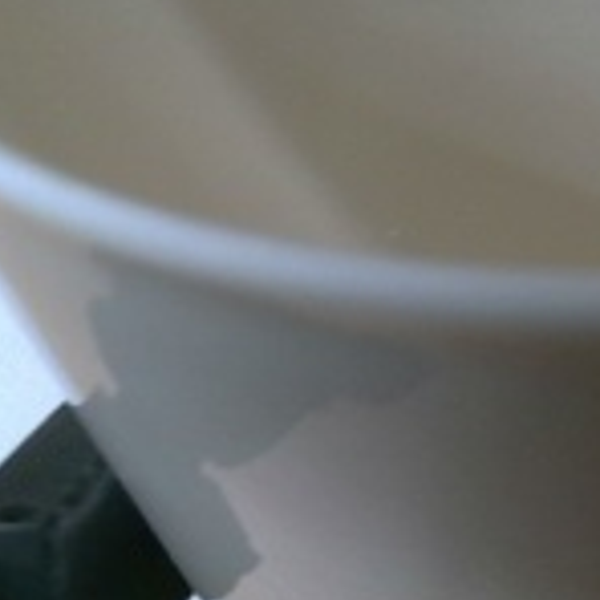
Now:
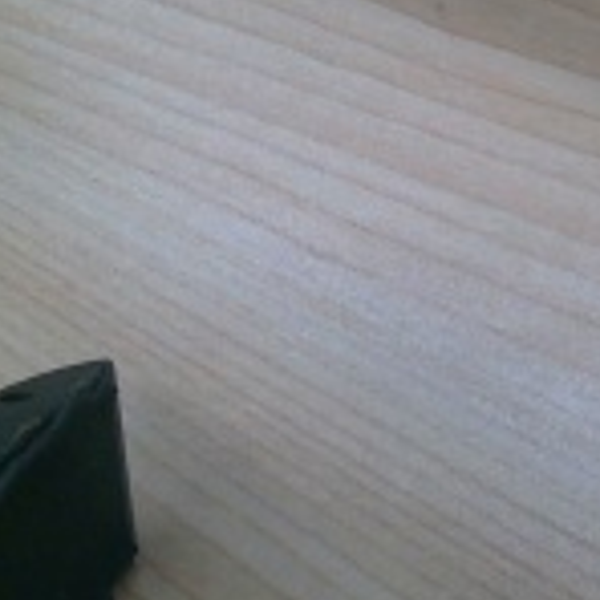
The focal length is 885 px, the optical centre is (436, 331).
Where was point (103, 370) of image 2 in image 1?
on the gripper
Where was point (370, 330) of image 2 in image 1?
out of view
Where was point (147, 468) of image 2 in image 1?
out of view
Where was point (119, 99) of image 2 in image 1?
out of view
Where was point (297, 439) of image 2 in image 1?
out of view
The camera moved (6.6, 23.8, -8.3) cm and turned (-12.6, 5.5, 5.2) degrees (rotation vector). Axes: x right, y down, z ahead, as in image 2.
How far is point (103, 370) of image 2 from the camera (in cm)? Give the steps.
In image 1: it moves with the camera, so can't triangulate
Estimated depth ≈ 8.1 cm
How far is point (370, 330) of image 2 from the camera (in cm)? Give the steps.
In image 1: out of view, so can't triangulate
Estimated depth ≈ 11.3 cm
